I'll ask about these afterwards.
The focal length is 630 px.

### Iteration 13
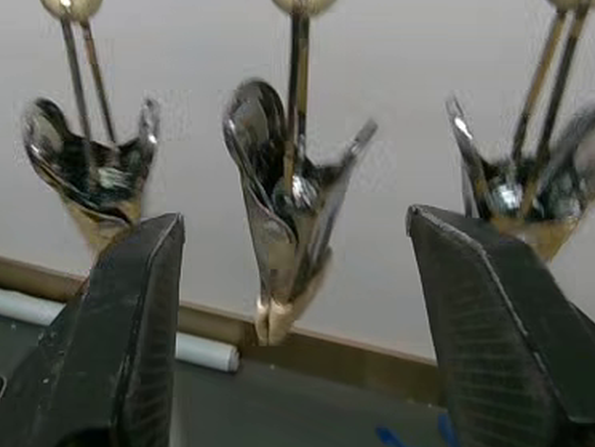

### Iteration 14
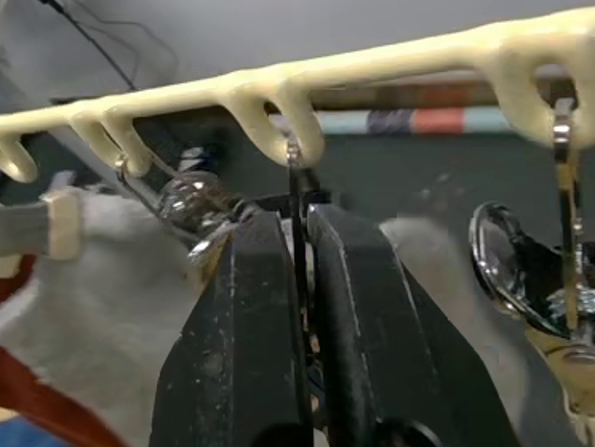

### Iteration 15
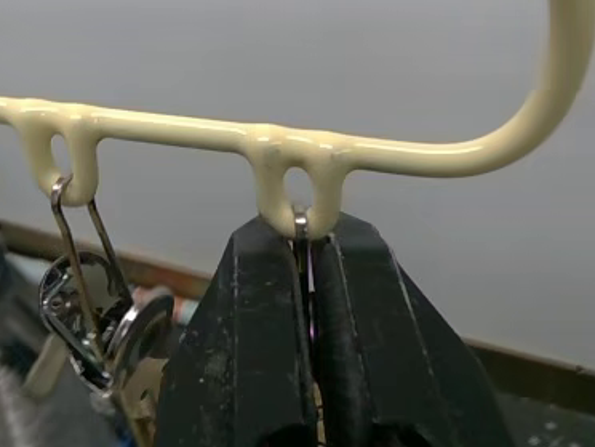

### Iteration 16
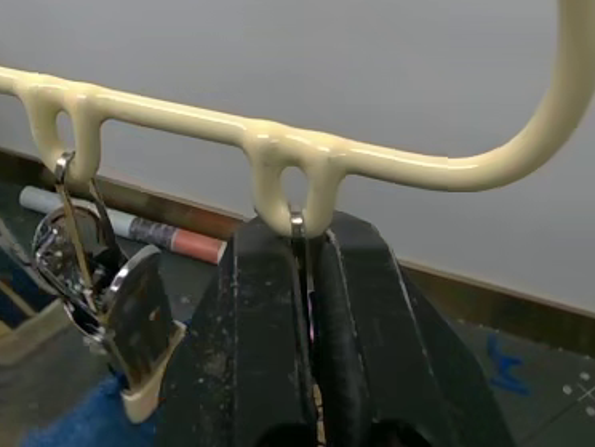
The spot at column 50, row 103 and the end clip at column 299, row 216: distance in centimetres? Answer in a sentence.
The direct distance between the spot at column 50, row 103 and the end clip at column 299, row 216 works out to 4.4 cm.
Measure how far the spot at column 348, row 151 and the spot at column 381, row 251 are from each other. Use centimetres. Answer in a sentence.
Going straight from the spot at column 348, row 151 to the spot at column 381, row 251 covers 1.4 cm.
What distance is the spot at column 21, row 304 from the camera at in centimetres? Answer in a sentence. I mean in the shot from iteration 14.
Along the camera's viewing axis, the spot at column 21, row 304 is 20.5 cm out.
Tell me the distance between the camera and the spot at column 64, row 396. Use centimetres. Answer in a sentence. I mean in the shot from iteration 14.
The range from the camera to the spot at column 64, row 396 is 23.4 cm.
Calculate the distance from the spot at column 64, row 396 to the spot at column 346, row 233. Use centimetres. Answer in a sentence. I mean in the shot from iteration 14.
Between the spot at column 64, row 396 and the spot at column 346, row 233, the distance is 18.6 cm.
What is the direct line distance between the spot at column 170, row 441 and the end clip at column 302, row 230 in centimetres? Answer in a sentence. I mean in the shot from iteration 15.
The estimated distance from the end clip at column 302, row 230 to the spot at column 170, row 441 is 3.9 cm.
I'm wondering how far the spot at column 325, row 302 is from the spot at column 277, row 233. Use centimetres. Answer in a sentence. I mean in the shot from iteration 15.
The actual distance between the spot at column 277, row 233 and the spot at column 325, row 302 is close to 1.4 cm.
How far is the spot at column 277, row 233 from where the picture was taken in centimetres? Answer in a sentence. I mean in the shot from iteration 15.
Judging by eye, the spot at column 277, row 233 is 8.9 cm from the camera.
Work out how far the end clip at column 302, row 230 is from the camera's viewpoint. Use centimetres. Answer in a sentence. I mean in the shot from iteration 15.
The camera is separated from the end clip at column 302, row 230 by 9.3 cm.
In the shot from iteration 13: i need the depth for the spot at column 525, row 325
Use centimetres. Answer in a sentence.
The image puts the spot at column 525, row 325 at a depth of 7.3 cm.
